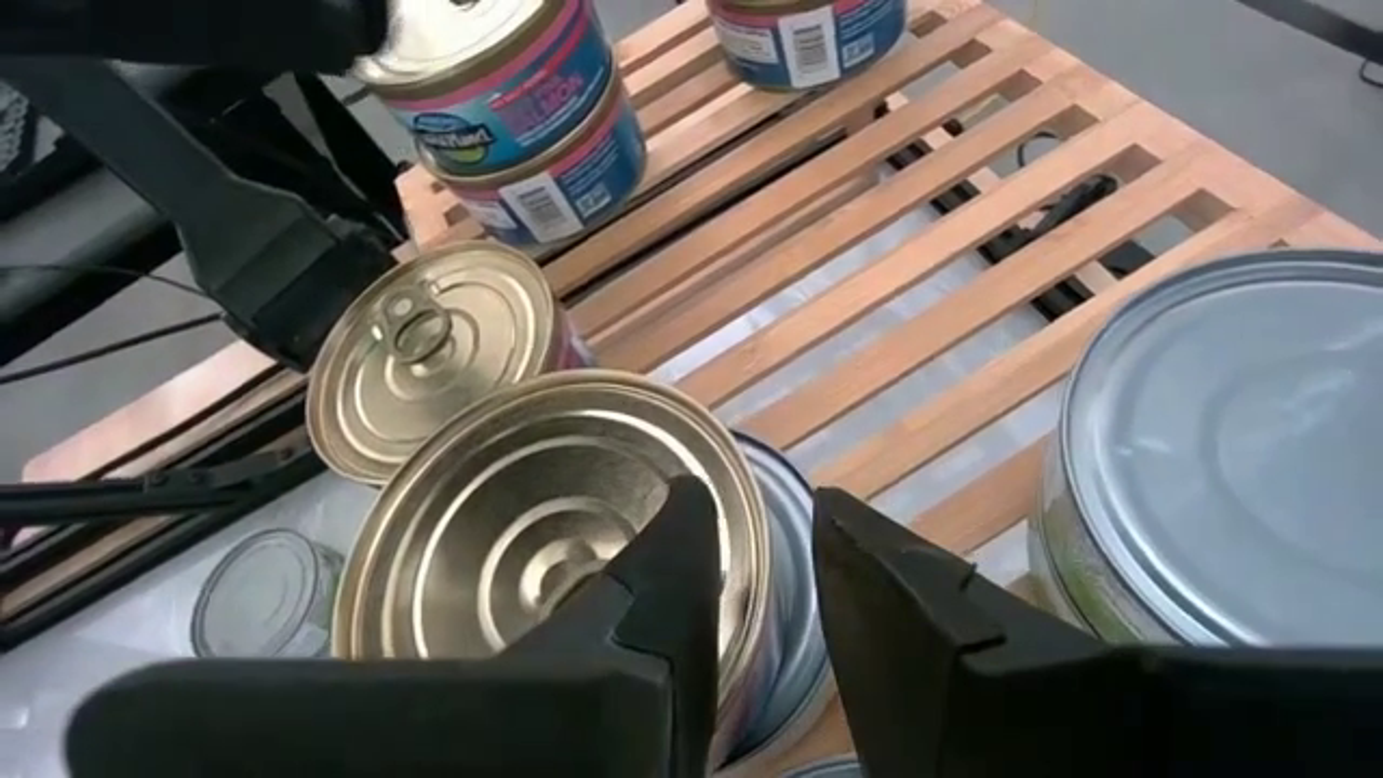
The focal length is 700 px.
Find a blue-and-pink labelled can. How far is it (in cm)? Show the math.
Location: (800, 44)
Opposite edges: (722, 45), (893, 45)
Apparent span = 893 - 722 = 171 px
True span ~ 6.8 cm
Distance = focal length * true span / apparent span = 700 * 6.8 / 171 = 27.8 cm
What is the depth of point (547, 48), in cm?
22.3
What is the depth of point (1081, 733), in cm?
4.5
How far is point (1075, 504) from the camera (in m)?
0.122
